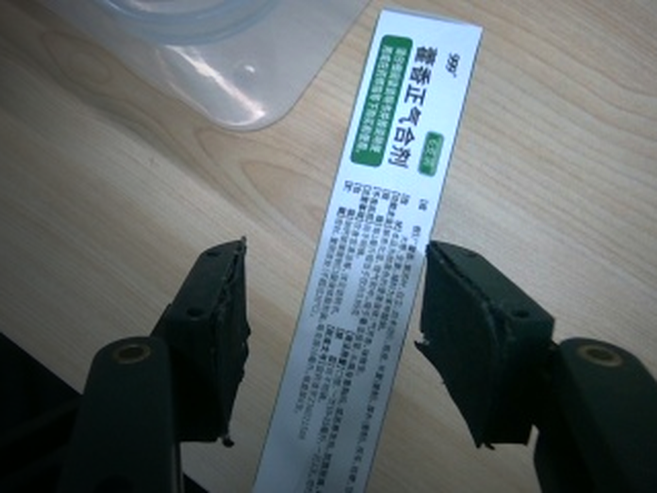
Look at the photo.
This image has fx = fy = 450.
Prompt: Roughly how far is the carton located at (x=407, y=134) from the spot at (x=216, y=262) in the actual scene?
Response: 6.0 centimetres.

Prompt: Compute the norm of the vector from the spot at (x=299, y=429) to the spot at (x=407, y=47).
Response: 10.3 centimetres.

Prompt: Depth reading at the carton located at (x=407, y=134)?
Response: 11.8 centimetres.

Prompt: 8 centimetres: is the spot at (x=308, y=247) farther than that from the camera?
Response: Yes.

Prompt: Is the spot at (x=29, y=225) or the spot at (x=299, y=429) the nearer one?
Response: The spot at (x=299, y=429).

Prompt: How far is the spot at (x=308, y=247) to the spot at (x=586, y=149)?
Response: 13.6 centimetres.

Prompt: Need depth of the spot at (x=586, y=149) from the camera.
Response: 21.4 centimetres.

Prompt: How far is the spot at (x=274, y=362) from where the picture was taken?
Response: 20.5 centimetres.

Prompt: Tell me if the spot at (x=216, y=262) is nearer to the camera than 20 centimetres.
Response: Yes.

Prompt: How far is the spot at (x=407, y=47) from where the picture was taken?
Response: 12.0 centimetres.

